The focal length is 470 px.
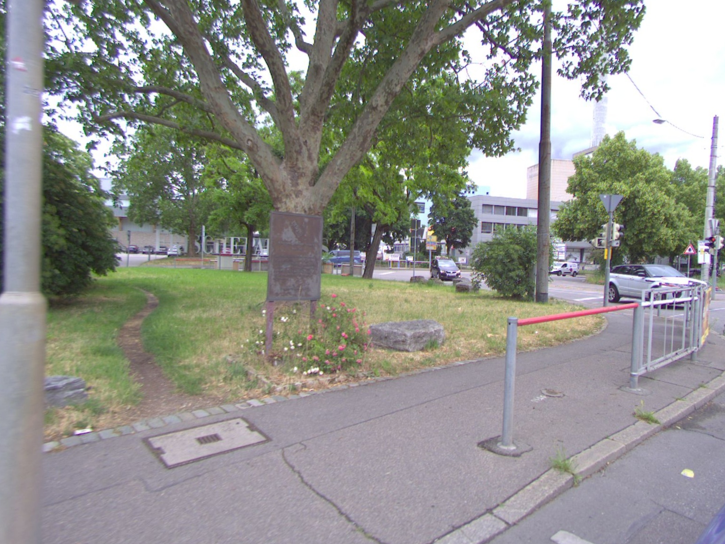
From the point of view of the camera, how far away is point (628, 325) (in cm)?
1036

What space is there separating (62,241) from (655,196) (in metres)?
42.5

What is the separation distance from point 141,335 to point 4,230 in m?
4.05

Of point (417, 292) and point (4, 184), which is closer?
point (4, 184)

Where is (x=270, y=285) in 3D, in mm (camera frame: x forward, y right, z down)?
(5503, -1078, 147)

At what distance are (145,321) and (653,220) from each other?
1663 inches

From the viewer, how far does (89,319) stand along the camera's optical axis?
8.69 m

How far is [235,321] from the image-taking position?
326 inches

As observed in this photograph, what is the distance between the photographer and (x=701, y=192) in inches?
2028

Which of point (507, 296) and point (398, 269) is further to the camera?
point (398, 269)

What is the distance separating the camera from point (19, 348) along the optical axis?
6.46 metres

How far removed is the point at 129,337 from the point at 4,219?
3947mm

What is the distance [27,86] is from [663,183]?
48954 mm

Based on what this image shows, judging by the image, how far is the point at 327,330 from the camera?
5.46 metres

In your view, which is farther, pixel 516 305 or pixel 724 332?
pixel 516 305

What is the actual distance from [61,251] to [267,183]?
570cm

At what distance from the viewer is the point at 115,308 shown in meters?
10.9

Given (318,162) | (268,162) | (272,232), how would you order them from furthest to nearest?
(318,162) > (268,162) > (272,232)

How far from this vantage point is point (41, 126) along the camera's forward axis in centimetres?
193

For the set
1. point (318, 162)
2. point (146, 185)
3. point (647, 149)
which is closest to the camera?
point (318, 162)

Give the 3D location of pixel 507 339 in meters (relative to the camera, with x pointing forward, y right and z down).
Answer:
(7.28, 2.27, 1.01)

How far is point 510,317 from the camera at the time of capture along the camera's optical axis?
983 cm

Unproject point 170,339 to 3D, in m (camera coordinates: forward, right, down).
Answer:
(7.08, -2.88, 0.98)
